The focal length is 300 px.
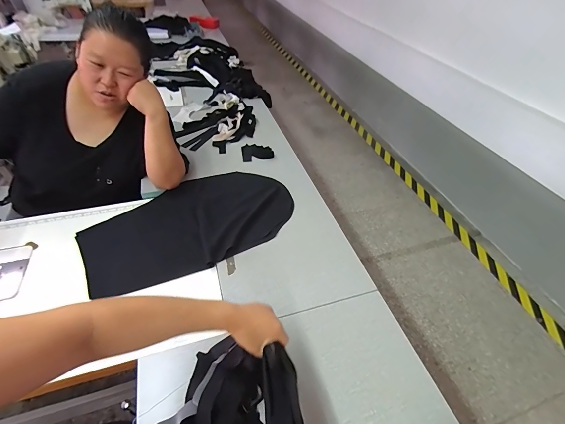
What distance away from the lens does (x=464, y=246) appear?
188.3cm

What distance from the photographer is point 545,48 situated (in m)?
1.791

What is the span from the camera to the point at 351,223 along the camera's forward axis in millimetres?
1930

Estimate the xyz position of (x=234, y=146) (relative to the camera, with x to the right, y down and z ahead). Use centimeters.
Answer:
(-20.0, -27.1, 122.1)

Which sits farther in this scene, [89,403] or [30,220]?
[89,403]

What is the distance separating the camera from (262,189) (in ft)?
3.397

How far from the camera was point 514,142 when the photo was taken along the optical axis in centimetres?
183.1

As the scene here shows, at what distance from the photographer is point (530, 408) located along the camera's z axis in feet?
4.068

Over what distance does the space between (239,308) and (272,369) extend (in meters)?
0.116

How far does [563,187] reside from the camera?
1608 millimetres

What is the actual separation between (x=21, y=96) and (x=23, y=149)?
0.151 meters

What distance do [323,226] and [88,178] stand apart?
0.774 metres

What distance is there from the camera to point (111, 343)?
1.140ft

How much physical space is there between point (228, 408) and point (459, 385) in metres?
1.232

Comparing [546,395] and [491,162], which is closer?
[546,395]

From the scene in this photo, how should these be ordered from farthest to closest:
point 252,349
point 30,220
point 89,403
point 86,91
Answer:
1. point 89,403
2. point 30,220
3. point 86,91
4. point 252,349

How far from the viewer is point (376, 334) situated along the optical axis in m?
0.703

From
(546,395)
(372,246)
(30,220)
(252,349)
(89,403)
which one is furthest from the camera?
(372,246)

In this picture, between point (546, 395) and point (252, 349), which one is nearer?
point (252, 349)

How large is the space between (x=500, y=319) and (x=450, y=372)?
448 mm

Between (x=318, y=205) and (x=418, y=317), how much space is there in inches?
38.23

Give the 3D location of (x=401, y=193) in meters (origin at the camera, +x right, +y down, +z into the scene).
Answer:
(0.883, -0.138, 2.191)

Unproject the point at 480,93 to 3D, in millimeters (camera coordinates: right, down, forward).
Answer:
(1299, -775, 1939)
